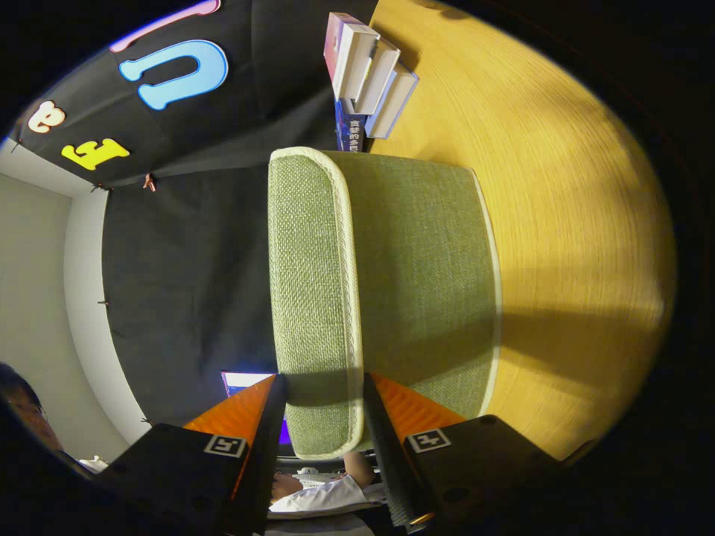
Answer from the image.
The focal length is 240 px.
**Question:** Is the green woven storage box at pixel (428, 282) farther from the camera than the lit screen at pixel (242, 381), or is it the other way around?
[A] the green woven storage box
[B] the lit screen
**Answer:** [B]

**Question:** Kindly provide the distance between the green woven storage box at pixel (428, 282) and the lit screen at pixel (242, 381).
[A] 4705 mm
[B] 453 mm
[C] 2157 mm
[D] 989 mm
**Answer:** [D]

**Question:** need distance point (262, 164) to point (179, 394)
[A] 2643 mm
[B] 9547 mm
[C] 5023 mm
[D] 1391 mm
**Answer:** [D]

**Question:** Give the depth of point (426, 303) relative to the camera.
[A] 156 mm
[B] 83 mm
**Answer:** [A]

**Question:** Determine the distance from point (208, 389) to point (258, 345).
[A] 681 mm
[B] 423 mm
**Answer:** [B]

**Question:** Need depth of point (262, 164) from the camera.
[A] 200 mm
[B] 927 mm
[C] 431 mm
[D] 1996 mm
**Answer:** [B]

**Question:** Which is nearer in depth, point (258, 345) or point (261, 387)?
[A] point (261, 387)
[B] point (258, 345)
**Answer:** [A]

